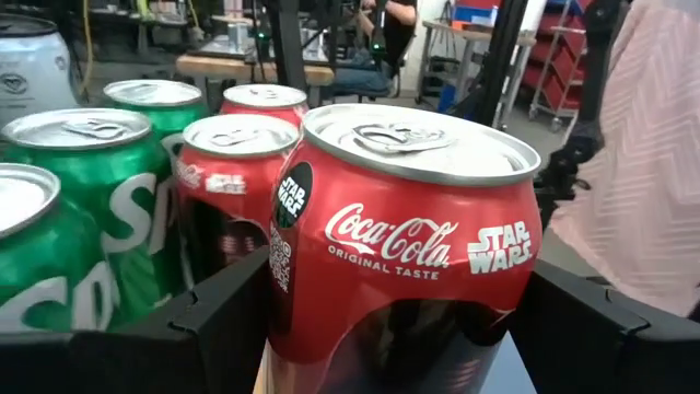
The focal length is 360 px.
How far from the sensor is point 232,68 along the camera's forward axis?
5.595ft

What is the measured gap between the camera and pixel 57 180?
118mm

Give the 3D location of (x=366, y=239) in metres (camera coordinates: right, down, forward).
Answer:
(0.003, 0.007, 0.066)

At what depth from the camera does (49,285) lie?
10.5 centimetres

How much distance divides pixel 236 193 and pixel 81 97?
0.467 feet

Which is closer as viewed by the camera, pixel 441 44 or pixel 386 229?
pixel 386 229

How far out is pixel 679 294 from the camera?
5.819ft

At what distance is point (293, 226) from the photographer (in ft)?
0.238

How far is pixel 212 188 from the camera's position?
0.485 ft

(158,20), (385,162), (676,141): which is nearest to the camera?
(385,162)

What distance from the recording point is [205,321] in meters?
0.062

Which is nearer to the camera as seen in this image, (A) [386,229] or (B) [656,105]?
(A) [386,229]

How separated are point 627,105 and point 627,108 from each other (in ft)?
0.066

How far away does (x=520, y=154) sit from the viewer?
0.272 ft

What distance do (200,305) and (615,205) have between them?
8.651 feet

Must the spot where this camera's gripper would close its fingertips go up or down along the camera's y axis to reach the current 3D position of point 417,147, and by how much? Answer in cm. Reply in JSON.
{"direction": "up", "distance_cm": 3.0}

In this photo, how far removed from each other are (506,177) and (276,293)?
57mm

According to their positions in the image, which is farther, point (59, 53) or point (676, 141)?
point (676, 141)

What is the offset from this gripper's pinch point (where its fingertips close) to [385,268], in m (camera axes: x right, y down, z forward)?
(-0.004, -0.007, -0.044)

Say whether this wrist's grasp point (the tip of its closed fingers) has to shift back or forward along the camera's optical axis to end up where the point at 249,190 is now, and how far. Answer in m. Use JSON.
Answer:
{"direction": "forward", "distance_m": 0.040}

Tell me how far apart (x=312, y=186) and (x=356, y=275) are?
0.065 feet

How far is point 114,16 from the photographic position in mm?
3326

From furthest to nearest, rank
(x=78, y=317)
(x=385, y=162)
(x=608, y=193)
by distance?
1. (x=608, y=193)
2. (x=78, y=317)
3. (x=385, y=162)

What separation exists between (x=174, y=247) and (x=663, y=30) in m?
2.694

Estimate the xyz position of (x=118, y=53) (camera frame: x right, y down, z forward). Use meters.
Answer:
(-2.467, -1.555, 3.684)

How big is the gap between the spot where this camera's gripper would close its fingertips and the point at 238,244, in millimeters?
76

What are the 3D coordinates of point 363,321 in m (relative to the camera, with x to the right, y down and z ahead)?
(0.002, 0.024, 0.070)
